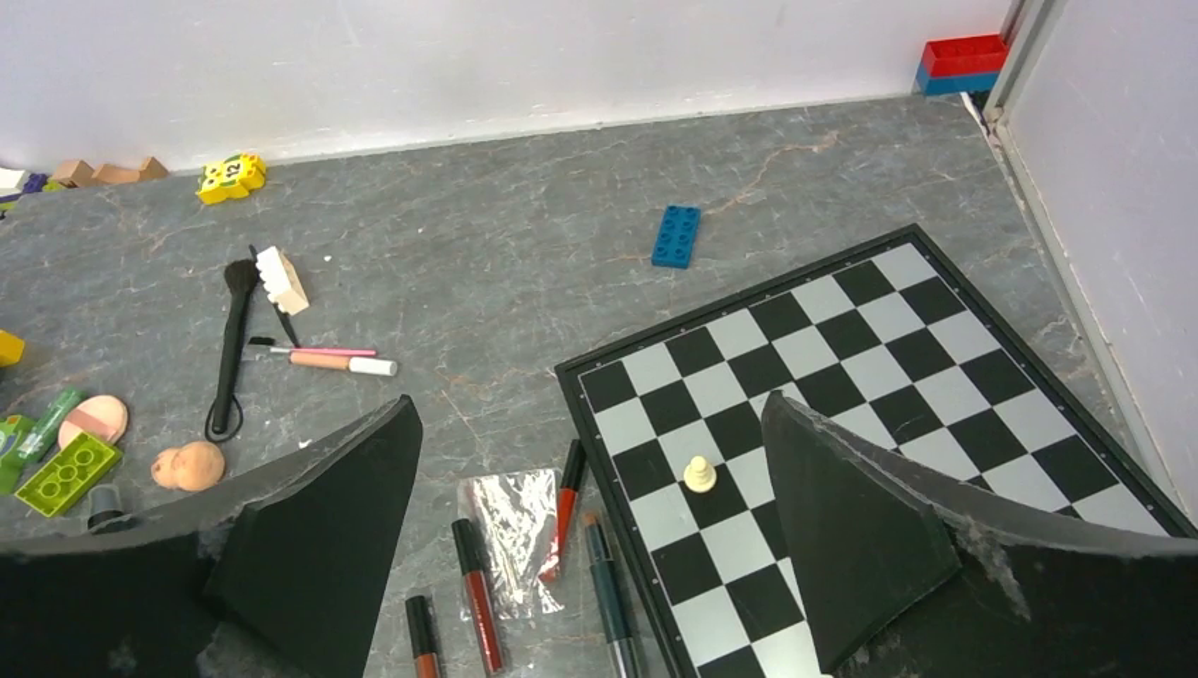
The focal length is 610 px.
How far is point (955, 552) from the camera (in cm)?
7.1
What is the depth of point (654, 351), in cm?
47.0
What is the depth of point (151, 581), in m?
0.061
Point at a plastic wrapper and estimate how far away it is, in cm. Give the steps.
Location: (509, 502)
Edge pixels: (506, 475), (512, 617)
Size in pixels = sqrt((512 - 506)^2 + (617 - 475)^2) = 142 px
True size ≈ 9.3 cm
Depth = focal length * true size / size in pixels = 610 * 9.3 / 142 = 40.0 cm
